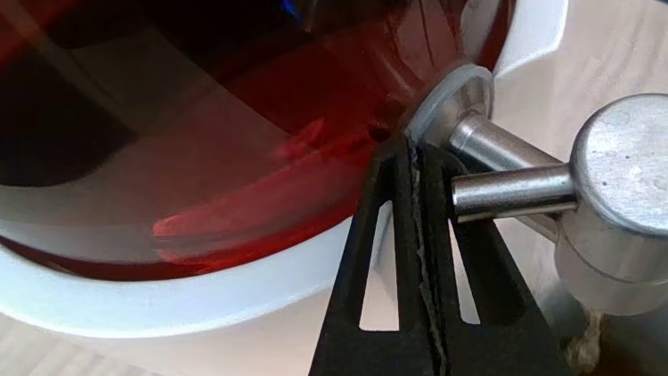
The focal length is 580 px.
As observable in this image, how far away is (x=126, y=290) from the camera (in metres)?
0.134

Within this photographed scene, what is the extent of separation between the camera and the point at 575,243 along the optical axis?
0.098 metres

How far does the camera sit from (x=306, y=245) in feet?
0.413

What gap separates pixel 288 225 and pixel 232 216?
0.013 metres

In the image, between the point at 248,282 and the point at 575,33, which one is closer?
the point at 248,282

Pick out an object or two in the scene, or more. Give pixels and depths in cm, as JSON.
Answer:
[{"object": "tap", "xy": [645, 193], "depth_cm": 8.5}]

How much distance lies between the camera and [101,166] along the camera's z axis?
0.338 ft

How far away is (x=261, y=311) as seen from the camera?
0.122m

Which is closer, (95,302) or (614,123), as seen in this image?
(614,123)

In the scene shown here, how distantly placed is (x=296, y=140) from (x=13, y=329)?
39.3cm

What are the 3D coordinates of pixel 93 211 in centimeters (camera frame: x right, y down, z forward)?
(-4.7, 0.5, 11.5)

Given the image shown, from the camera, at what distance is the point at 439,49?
0.386 ft

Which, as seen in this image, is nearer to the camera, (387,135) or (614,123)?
(614,123)

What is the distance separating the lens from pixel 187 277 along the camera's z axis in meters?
0.133

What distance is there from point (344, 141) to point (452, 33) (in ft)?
0.103

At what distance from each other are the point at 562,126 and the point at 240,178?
330 millimetres

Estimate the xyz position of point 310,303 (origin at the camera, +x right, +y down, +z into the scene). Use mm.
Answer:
(-5, 25, 130)

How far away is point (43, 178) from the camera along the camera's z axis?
4.09 inches
